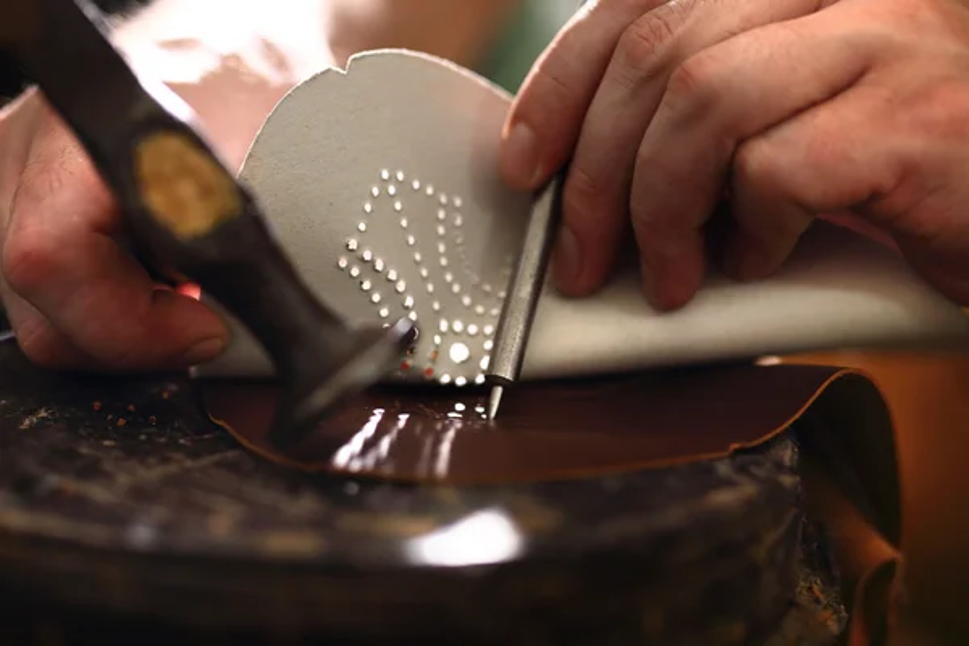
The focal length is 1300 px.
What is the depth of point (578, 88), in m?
0.275
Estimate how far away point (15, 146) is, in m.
0.285
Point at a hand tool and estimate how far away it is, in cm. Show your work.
Position in the image: (522, 301)
Edges: (490, 417), (557, 178)
Size in the image = √((557 - 490)² + (417 - 178)²) = 248 px
Actual size ≈ 5.3 cm
Distance = focal length · actual size / size in the image = 1300 · 5.3 / 248 = 27.8 cm
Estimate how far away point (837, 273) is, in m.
0.277
